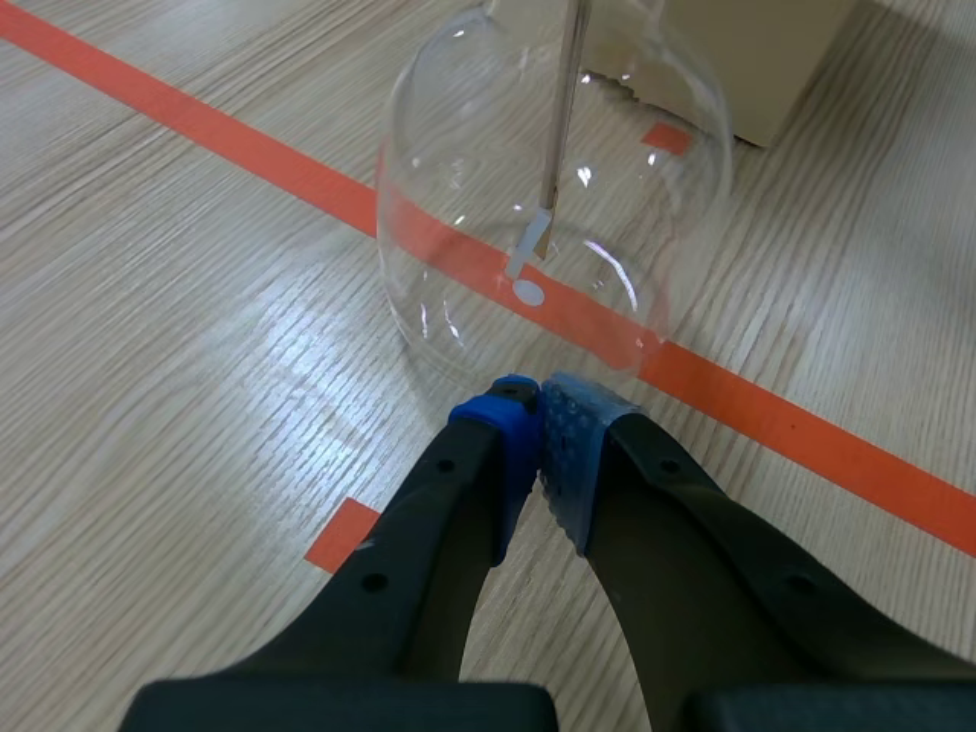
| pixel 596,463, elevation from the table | 7.0cm |
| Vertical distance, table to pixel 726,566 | 9.3cm |
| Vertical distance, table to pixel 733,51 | 3.3cm |
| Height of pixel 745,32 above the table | 4.1cm |
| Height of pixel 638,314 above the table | 0.0cm |
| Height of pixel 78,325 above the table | 0.0cm |
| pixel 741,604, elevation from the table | 9.4cm |
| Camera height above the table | 16.2cm |
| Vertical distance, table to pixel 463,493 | 8.2cm |
